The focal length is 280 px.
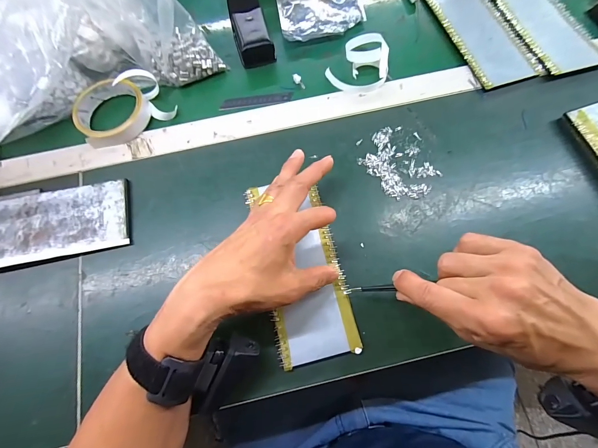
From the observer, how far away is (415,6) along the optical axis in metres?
0.431

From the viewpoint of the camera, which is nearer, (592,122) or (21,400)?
(21,400)

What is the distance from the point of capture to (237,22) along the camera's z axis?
15.77 inches

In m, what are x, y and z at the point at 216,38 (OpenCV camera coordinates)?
(-0.124, -0.280, 0.423)

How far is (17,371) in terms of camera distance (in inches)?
11.65

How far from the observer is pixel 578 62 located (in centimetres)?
37.2

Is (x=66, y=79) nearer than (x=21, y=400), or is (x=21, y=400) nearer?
(x=21, y=400)

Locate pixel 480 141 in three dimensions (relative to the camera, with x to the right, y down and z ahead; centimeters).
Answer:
(22.9, -10.4, 35.4)

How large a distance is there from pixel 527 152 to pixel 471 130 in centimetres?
7.1

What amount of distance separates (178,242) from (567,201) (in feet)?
1.494

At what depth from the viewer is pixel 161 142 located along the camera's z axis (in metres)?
0.368

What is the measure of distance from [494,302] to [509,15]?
446 millimetres

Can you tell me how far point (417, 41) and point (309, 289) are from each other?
1.306ft

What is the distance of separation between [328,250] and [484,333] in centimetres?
16.1

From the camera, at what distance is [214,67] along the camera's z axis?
0.396 m

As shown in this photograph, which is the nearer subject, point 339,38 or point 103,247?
point 103,247

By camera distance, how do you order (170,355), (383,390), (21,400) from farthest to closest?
1. (383,390)
2. (21,400)
3. (170,355)

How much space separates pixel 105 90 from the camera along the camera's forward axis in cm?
38.2

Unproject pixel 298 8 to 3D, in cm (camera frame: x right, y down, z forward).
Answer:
(-0.1, -31.8, 41.5)

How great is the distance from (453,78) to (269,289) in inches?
14.98

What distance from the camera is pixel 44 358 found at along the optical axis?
298 mm

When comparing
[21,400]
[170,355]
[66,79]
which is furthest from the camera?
[66,79]

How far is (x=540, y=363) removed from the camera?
0.194 metres
